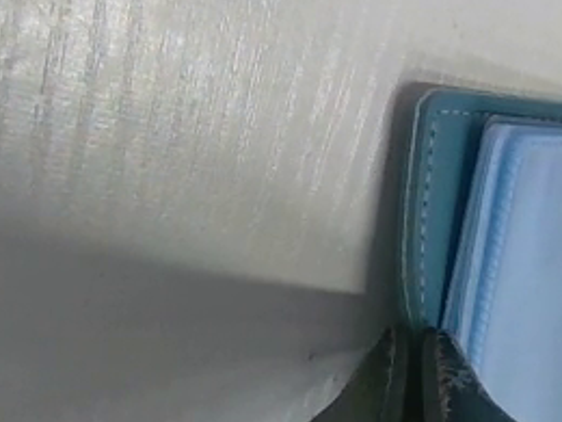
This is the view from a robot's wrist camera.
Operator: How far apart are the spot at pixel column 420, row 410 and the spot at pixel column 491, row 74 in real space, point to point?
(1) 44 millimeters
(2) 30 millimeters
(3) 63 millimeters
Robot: 3
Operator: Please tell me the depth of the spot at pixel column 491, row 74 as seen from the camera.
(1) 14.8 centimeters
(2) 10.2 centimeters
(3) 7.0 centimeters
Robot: 1
